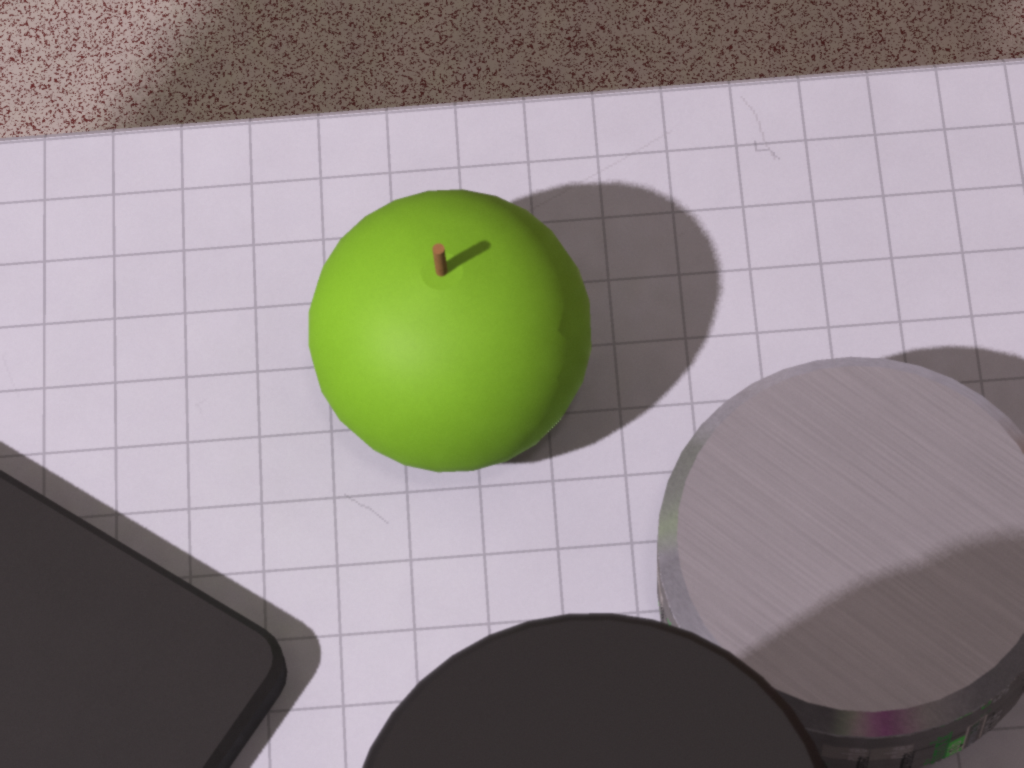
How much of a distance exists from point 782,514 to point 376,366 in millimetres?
90

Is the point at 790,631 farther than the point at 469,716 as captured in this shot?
Yes

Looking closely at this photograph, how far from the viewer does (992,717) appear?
2.010 ft

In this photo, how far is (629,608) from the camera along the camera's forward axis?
64.2cm

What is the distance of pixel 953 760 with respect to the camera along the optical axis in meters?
0.624

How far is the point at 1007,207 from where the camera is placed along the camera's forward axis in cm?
67.9

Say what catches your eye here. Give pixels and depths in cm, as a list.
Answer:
- can (857, 554): 60.7 cm

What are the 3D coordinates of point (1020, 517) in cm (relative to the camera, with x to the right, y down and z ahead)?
(10.5, 2.8, 60.9)

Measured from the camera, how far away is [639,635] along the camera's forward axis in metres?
0.485

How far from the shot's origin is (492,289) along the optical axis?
614 mm

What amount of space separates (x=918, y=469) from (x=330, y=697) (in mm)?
135

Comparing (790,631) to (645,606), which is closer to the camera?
(790,631)

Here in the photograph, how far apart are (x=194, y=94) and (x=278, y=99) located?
52 millimetres

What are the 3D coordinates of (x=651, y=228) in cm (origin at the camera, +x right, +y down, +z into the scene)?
(3.2, -3.6, 68.1)

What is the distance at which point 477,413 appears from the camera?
0.617 m

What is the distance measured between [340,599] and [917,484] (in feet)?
0.423

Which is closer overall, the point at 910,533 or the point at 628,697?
the point at 628,697

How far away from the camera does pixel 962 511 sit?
0.610 m
